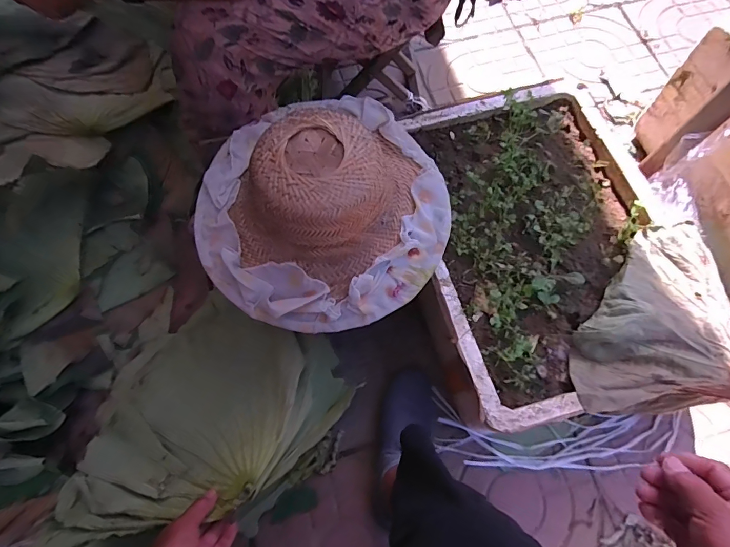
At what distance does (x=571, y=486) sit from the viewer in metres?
0.732

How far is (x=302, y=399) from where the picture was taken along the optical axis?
2.120 ft

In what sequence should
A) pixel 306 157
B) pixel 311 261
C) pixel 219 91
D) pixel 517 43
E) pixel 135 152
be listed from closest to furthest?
pixel 306 157 < pixel 311 261 < pixel 219 91 < pixel 135 152 < pixel 517 43

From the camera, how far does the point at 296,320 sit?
0.557 metres

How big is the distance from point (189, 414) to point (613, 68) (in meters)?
1.313

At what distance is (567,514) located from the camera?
71.5 cm

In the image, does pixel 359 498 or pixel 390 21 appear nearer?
pixel 390 21

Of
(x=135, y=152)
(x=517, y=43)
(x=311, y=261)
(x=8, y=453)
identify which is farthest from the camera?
(x=517, y=43)

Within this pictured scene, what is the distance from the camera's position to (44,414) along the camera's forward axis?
29.68 inches

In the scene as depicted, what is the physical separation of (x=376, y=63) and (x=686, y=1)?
39.17 inches

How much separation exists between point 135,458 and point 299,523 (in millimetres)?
305

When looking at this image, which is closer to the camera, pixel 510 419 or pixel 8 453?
pixel 510 419

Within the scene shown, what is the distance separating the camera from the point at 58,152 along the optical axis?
35.94 inches

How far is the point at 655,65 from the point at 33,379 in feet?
5.294

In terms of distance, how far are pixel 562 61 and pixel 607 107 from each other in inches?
7.21

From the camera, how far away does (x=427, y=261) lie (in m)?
0.568

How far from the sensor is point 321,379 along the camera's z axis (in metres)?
0.668

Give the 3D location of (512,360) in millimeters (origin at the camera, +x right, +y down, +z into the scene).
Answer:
(214, 126, 589)

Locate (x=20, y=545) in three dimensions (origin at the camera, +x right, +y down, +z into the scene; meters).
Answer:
(-0.575, 0.455, 0.677)

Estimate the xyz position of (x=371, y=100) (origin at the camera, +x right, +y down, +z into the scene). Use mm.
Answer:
(11, -269, 629)

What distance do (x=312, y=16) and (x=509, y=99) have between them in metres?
0.388

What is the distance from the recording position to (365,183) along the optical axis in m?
0.476

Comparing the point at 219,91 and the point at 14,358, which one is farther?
the point at 14,358
